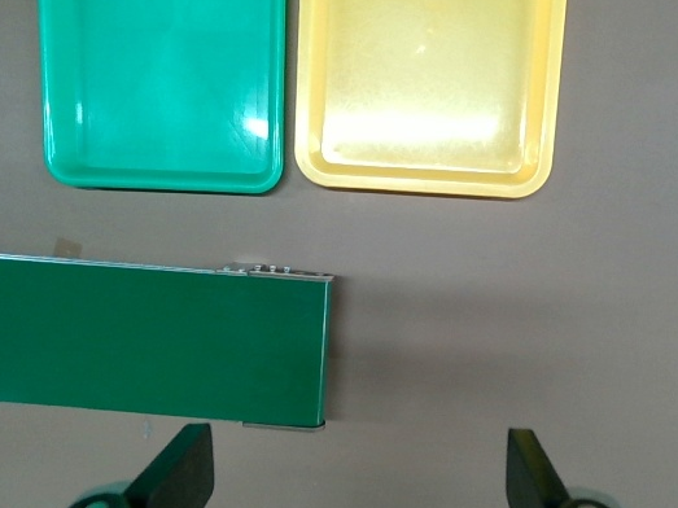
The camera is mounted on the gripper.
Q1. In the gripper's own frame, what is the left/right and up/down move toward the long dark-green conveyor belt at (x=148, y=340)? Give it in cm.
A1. left: 23.4 cm; down: 6.1 cm

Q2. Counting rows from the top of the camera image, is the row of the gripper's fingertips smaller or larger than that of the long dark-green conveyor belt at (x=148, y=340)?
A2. larger

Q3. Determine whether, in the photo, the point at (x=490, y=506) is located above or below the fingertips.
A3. below

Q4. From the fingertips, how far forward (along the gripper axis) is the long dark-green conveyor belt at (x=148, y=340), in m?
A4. 0.330 m

